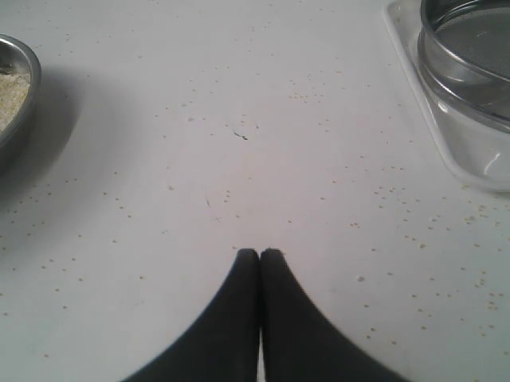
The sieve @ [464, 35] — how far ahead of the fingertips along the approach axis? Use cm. 30.8
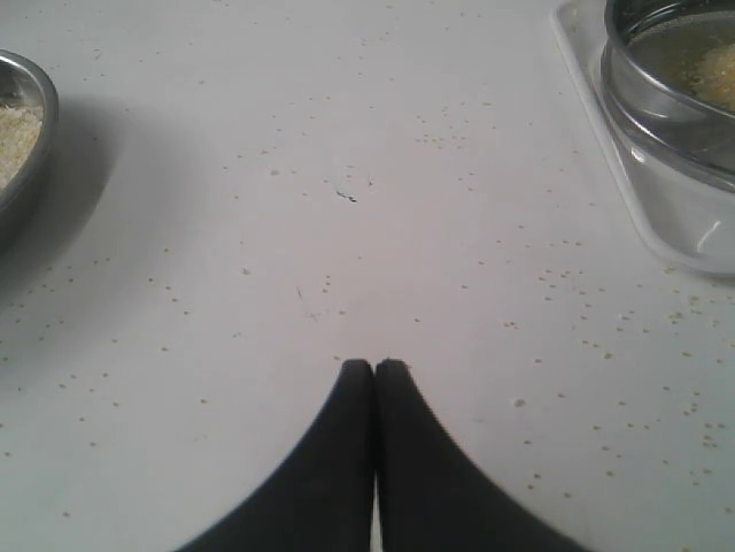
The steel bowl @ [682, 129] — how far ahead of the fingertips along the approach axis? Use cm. 20.7
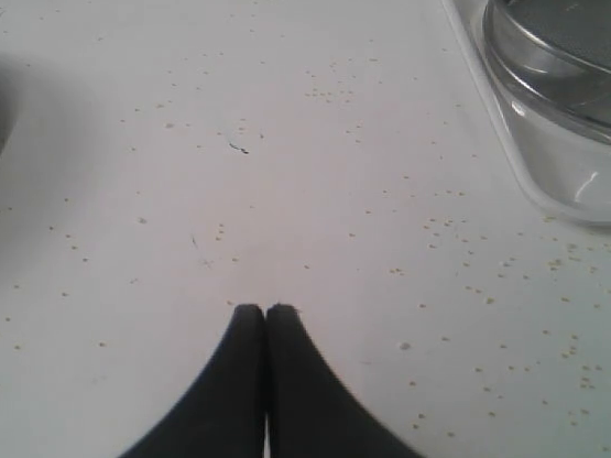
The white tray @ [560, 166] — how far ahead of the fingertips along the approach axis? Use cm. 18.5
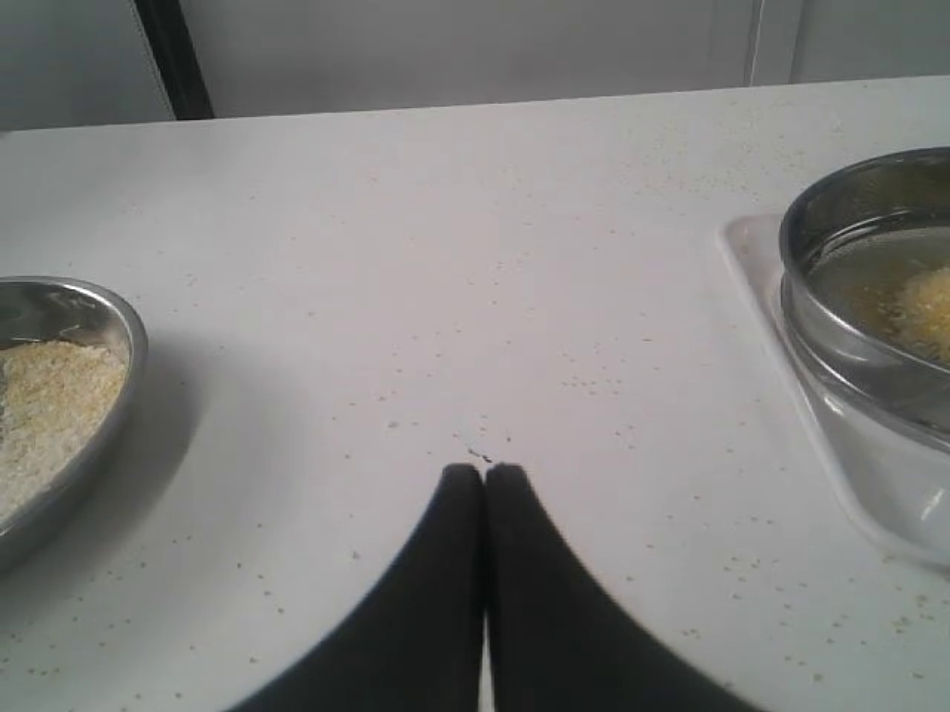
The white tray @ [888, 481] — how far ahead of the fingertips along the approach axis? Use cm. 17.0
